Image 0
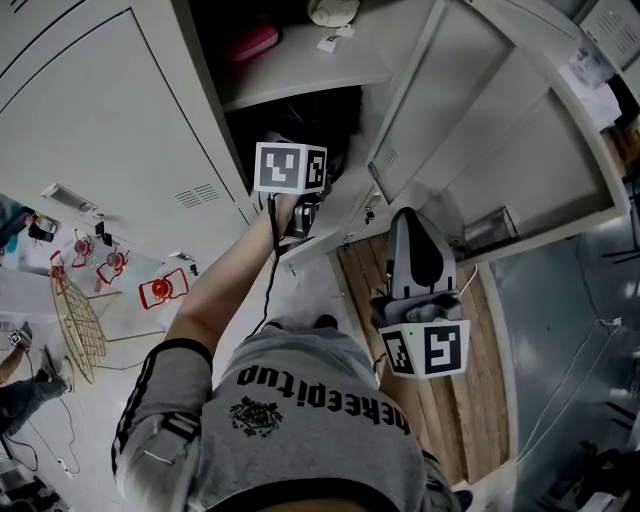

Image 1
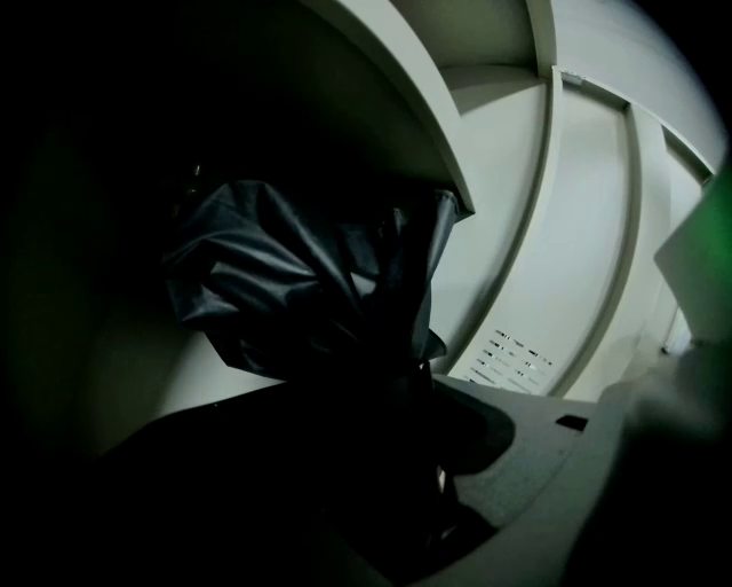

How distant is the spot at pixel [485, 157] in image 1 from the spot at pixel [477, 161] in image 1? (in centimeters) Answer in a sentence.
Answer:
It comes to 0.9 cm.
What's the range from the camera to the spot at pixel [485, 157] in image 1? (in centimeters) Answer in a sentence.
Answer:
That's 13.2 cm.
